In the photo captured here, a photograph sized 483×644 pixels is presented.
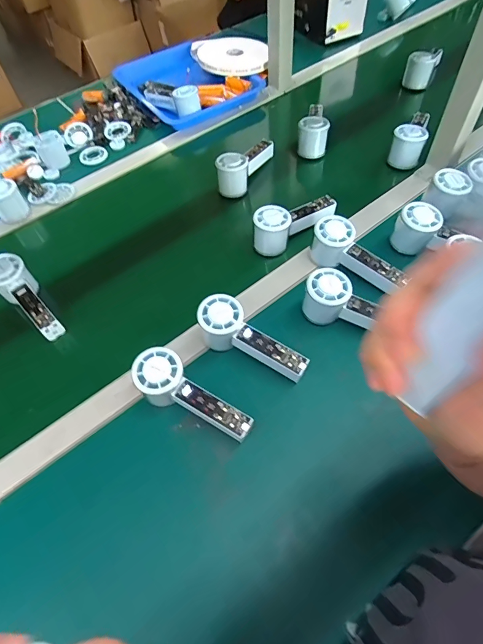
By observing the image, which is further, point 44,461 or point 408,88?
point 408,88

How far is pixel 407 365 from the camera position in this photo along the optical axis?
17.4 cm

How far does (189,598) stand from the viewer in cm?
36.7

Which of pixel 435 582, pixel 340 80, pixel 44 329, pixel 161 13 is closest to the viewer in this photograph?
pixel 435 582

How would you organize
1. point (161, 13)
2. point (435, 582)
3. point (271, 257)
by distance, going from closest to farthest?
point (435, 582), point (271, 257), point (161, 13)

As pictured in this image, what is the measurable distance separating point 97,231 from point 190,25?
2030 mm

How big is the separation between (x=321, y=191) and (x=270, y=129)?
0.628 m

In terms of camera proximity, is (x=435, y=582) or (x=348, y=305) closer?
(x=435, y=582)

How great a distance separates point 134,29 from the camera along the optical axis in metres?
2.267

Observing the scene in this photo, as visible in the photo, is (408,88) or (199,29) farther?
(199,29)

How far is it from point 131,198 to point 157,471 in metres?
0.615

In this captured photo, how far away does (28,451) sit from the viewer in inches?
17.09

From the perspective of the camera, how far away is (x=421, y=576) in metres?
0.268

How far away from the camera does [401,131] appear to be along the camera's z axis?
66.8 cm

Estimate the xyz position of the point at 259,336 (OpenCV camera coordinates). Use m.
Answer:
(0.022, 0.018, 0.471)

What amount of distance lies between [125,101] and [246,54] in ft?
1.011

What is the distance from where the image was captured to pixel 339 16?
0.923 m

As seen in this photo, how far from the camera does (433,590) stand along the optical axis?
0.810 ft

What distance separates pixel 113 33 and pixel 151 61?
70.15 inches

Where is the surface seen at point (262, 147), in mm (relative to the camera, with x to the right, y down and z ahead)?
(40, -332, 702)

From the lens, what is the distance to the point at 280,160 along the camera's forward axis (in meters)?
1.017

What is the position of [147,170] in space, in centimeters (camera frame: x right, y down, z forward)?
(-20.7, -33.4, 81.3)

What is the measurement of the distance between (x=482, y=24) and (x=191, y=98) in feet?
1.742
